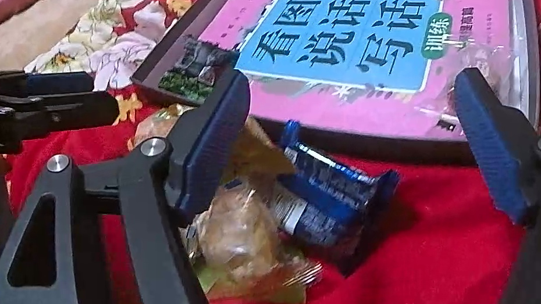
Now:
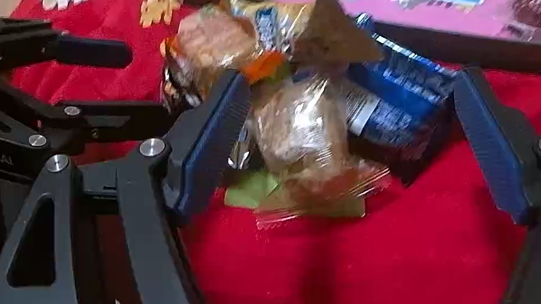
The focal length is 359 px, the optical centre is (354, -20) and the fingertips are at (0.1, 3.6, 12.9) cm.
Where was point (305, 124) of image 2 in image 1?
[235, 228]
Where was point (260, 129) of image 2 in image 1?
[200, 231]
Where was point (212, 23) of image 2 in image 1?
[161, 129]
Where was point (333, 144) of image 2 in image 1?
[265, 244]
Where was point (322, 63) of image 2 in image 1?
[249, 174]
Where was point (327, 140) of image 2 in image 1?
[259, 241]
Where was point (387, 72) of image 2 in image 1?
[312, 179]
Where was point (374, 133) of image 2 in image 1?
[304, 234]
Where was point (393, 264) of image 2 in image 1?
out of view
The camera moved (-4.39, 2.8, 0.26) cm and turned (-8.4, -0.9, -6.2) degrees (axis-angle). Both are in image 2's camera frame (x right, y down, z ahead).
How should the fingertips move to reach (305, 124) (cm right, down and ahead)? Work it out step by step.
Same point in image 1: (235, 228)
Lens distortion: too large to triangulate
Estimated depth ≈ 14.5 cm
Right of the camera ≈ -2.1 cm
Down from the camera ≈ 6.2 cm
Offset = (right, down, depth) − fingertips = (-2.1, 6.2, 14.5) − (0.1, 3.6, 12.9) = (-2.2, 2.6, 1.6) cm
Between the fingers? no
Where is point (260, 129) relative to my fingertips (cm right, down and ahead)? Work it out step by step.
Same point in image 1: (200, 231)
Lens distortion: too large to triangulate
Estimated depth ≈ 14.9 cm
Right of the camera ≈ -4.3 cm
Down from the camera ≈ 6.8 cm
Offset = (right, down, depth) − fingertips = (-4.3, 6.8, 14.9) − (0.1, 3.6, 12.9) = (-4.4, 3.2, 2.0) cm
Between the fingers? no
